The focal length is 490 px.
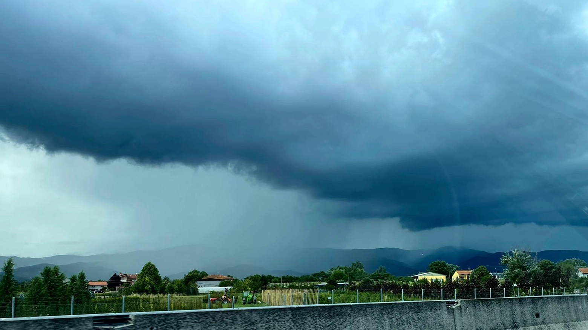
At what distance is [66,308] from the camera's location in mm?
22656

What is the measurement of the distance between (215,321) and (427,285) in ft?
187

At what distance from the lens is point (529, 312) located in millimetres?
10430

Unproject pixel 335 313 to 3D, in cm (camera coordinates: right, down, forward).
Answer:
(53, 191, 629)

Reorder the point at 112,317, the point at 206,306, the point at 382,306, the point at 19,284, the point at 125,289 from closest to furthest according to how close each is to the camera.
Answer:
the point at 112,317 < the point at 382,306 < the point at 206,306 < the point at 19,284 < the point at 125,289

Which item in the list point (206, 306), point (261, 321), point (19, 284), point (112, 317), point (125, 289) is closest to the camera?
point (112, 317)

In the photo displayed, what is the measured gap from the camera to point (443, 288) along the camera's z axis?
5375 cm

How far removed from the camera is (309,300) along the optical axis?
130 feet

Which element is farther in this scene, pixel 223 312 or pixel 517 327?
pixel 517 327

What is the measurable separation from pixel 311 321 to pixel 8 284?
3667cm

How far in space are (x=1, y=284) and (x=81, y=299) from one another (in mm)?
5598

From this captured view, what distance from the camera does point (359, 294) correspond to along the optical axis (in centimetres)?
5162

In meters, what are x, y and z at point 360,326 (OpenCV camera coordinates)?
(0.89, 2.17, 6.57)

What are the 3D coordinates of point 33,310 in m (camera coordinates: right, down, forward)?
(-11.98, 6.71, 22.59)

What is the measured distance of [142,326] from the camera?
4465 mm

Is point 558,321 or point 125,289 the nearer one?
point 558,321

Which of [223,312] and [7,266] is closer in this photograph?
[223,312]

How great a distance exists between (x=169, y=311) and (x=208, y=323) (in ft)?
1.47

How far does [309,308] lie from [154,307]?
2174 centimetres

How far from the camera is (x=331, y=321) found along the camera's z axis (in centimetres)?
618

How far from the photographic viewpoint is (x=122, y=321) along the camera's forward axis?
14.4 ft

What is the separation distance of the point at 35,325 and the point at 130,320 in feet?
2.69

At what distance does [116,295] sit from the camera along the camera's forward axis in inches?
1932
